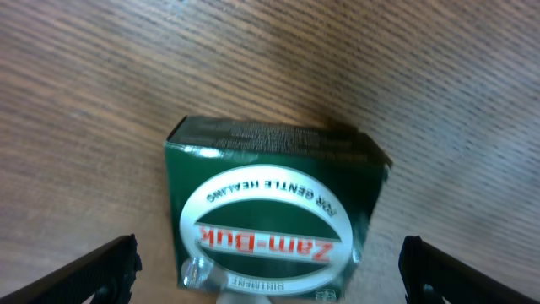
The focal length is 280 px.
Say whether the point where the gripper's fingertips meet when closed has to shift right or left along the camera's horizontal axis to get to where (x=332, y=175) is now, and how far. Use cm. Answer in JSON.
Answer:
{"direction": "right", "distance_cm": 1.9}

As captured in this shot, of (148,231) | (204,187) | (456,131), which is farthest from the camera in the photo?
(148,231)

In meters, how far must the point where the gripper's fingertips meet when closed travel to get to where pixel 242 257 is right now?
0.009

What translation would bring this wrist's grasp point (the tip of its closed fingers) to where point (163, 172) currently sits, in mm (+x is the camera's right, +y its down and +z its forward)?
(-42, -26, 15)

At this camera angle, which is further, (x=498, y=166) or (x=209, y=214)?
(x=498, y=166)

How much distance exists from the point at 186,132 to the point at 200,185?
0.057 feet

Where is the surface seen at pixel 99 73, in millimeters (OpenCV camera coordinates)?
(-59, -27, 93)

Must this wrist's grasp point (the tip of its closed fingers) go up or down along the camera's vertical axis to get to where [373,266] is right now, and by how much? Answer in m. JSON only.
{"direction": "down", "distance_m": 0.022}

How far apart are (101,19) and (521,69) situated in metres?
0.139

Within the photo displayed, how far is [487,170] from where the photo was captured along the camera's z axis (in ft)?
0.357

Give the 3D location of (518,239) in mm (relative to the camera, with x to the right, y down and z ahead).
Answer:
(114, 40, 125)

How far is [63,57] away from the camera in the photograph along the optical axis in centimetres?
9.1

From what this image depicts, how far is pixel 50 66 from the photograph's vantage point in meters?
0.093

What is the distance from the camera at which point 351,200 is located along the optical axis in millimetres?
81

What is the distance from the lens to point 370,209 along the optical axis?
3.26 inches

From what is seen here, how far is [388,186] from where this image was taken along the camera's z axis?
113 mm

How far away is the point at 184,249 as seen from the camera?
0.095 meters

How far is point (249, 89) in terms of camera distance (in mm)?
95

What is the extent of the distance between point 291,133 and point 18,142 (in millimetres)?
105

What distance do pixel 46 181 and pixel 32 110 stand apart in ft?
0.102

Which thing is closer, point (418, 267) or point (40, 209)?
point (418, 267)

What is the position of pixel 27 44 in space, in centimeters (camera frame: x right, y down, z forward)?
(-8.0, -3.6, 9.0)

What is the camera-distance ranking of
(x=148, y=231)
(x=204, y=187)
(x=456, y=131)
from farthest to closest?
(x=148, y=231), (x=456, y=131), (x=204, y=187)

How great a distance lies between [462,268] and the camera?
0.068 metres

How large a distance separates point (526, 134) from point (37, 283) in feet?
0.522

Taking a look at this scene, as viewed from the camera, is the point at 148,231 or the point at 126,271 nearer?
the point at 126,271
